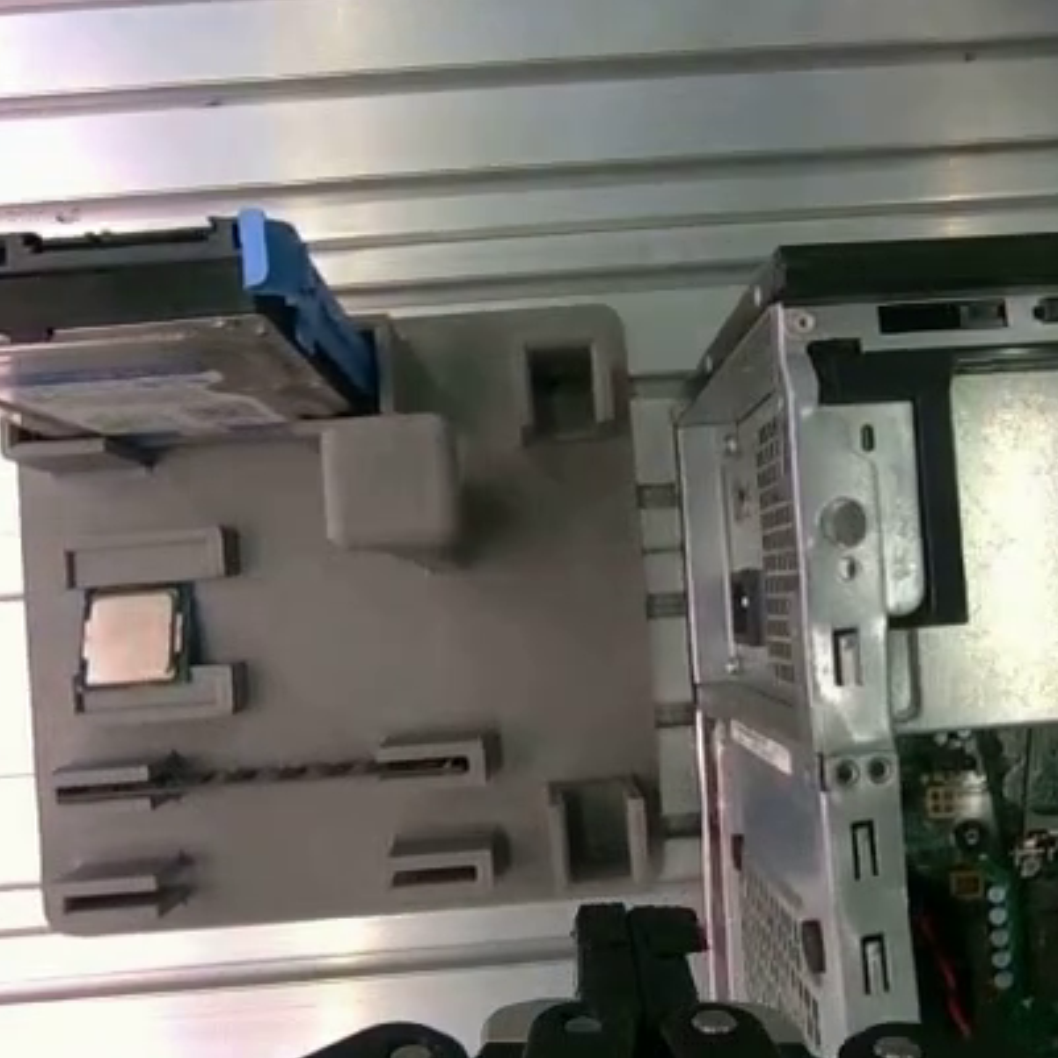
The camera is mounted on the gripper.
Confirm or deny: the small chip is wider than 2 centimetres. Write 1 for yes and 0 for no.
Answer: 1
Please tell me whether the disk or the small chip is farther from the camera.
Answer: small chip
